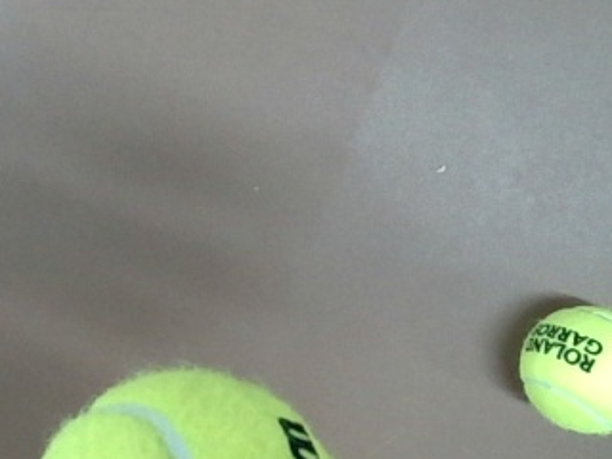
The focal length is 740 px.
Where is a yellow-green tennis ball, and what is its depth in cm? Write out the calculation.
Pixel: (588, 364)
Edges: (590, 306), (590, 433)
Apparent size = 433 − 306 = 127 px
True size ≈ 6.5 cm
Distance = focal length × true size / apparent size = 740 × 6.5 / 127 = 37.9 cm
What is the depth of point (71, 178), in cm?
45.7
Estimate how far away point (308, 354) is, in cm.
45.2
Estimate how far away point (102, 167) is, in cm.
45.3
